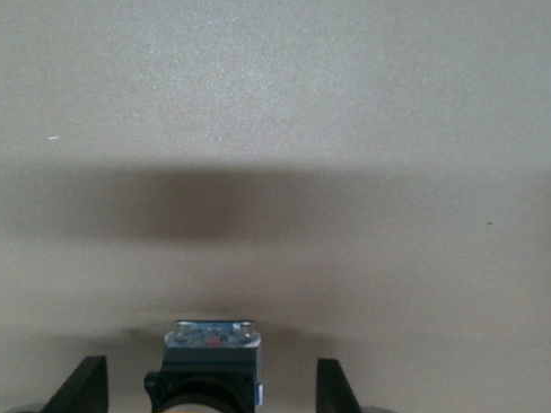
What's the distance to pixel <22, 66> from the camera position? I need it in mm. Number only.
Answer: 160
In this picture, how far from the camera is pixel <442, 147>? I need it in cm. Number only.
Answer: 17.9
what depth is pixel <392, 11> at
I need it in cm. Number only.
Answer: 17.0
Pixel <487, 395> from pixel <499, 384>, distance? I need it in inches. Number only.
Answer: 0.3
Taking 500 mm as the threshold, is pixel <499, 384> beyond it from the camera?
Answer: no
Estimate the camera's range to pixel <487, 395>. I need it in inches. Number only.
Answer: 7.7
